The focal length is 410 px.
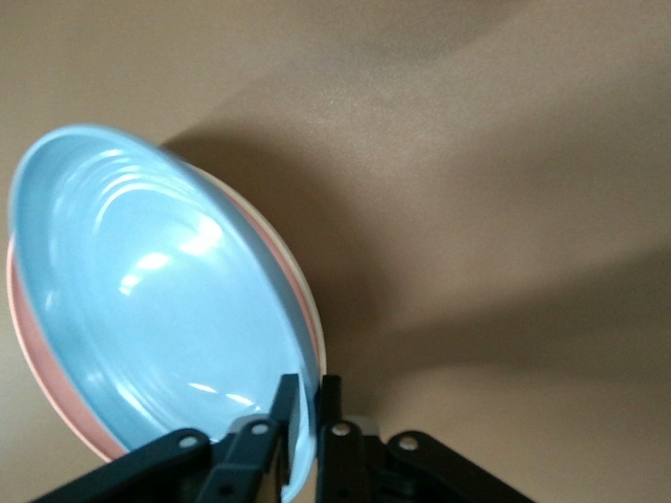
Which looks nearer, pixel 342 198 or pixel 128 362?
pixel 342 198

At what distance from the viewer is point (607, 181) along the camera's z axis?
151 millimetres

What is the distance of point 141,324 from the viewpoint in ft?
0.699

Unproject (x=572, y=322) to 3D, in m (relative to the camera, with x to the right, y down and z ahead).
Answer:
(0.097, 0.029, 0.167)

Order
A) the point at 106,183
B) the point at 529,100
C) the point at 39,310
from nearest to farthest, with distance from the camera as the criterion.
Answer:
the point at 529,100 → the point at 106,183 → the point at 39,310

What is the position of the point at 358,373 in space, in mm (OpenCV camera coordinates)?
(10, 62, 209)

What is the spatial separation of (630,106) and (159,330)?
0.749 feet

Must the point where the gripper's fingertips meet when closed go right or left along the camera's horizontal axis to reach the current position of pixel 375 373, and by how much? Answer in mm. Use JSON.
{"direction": "right", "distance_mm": 30}

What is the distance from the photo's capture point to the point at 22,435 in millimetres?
314

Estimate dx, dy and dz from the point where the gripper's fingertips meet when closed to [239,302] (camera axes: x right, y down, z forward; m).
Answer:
(-0.035, -0.037, 0.025)

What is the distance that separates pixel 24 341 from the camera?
217mm

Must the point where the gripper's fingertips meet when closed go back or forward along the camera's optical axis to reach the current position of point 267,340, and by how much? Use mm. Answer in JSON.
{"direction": "forward", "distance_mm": 24}

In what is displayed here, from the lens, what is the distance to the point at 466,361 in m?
0.187

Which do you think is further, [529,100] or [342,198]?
[342,198]

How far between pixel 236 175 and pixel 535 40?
14.2 centimetres

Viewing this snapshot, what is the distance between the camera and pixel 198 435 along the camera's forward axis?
0.114m

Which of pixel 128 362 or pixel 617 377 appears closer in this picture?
pixel 617 377

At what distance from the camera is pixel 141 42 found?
0.678 ft

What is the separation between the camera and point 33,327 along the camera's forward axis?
219 mm

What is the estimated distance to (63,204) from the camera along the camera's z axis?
19.4cm

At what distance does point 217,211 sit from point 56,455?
287 mm

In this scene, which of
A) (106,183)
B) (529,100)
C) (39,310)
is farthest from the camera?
(39,310)

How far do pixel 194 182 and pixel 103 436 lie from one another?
0.547 ft

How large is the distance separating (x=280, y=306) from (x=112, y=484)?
0.070m

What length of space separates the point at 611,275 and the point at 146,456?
0.564 feet

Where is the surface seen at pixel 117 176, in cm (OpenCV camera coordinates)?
(-10.1, -3.5, 18.4)

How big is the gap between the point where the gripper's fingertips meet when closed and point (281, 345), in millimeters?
31
